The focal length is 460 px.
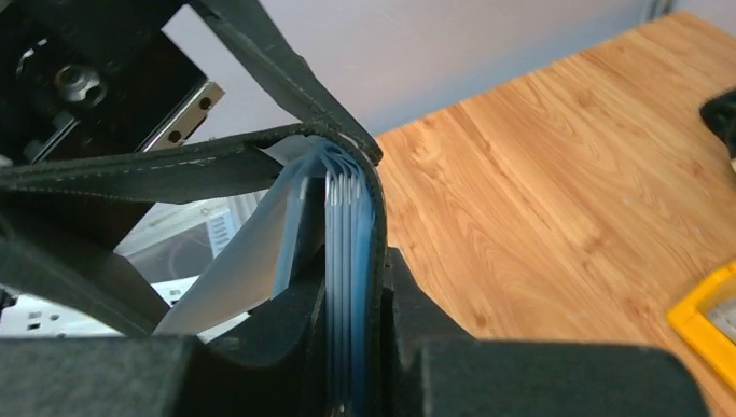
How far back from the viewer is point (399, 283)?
0.109 m

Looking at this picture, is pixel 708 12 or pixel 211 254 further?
pixel 708 12

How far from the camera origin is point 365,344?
9.7 centimetres

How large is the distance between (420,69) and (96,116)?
59.1 cm

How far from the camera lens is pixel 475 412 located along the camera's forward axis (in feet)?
0.101

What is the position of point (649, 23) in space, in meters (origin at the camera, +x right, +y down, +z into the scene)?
(0.494, -0.325, 0.784)

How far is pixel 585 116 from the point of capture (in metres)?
0.670

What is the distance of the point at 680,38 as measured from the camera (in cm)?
72.7

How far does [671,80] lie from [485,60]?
28.0cm

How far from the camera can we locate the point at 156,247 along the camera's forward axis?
27.09 inches

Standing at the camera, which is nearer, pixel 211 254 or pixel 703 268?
pixel 703 268

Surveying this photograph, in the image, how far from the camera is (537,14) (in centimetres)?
71.6

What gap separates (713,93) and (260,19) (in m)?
0.735

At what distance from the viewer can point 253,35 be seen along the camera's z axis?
0.508ft

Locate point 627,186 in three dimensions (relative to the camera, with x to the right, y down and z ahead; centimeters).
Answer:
(33.6, -2.8, 58.5)

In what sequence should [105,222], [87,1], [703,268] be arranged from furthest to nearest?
[703,268]
[105,222]
[87,1]

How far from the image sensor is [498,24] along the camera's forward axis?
2.305ft

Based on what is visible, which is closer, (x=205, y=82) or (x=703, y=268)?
(x=205, y=82)

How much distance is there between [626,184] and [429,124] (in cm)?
29.6

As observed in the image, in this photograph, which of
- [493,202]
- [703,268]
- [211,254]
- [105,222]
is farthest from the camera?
[211,254]

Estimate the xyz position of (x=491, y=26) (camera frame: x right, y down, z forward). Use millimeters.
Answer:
(192, -281, 700)

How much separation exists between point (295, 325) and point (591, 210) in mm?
575

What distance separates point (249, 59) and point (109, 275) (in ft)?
0.295
